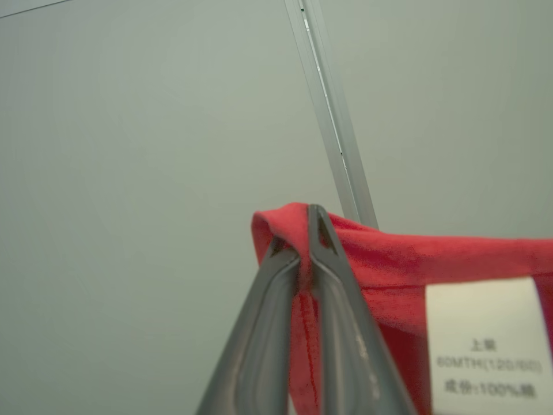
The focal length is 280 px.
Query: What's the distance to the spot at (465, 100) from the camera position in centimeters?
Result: Maybe 58.7 centimetres.
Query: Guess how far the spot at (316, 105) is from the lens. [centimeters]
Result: Somewhere near 56.6 centimetres.
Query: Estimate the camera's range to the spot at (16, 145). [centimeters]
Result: It's about 52.0 centimetres away.
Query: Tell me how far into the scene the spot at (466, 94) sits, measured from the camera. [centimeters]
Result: I'd estimate 58.5 centimetres.
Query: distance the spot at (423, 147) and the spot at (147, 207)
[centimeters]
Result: My estimate is 59.5 centimetres.
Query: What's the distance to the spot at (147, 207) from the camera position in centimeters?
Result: Its depth is about 56.9 centimetres.
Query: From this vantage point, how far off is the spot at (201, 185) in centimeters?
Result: I'd estimate 57.2 centimetres.
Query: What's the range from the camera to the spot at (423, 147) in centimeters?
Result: Depth: 59.7 centimetres.
